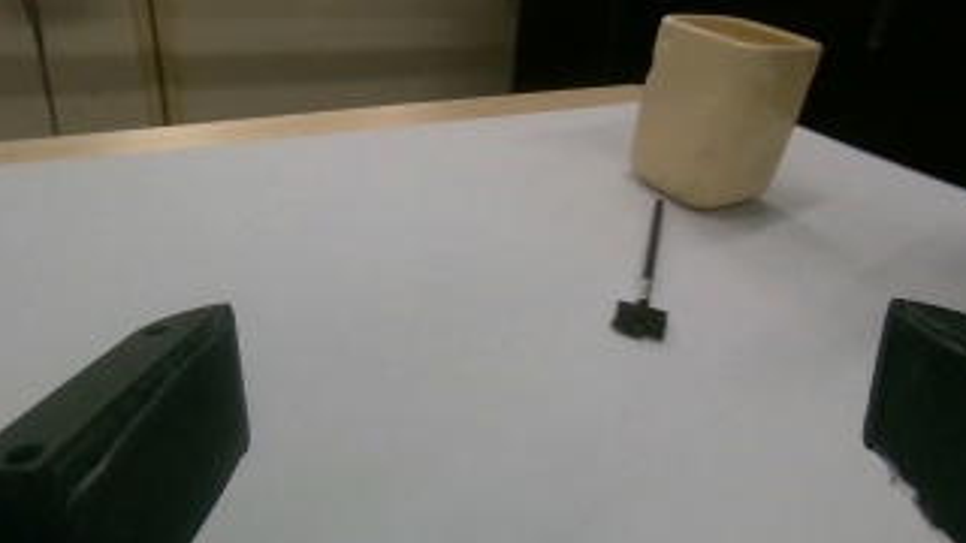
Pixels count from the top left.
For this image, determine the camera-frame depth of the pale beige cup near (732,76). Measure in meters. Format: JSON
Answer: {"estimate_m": 0.39}
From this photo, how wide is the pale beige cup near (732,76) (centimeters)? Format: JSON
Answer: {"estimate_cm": 10}
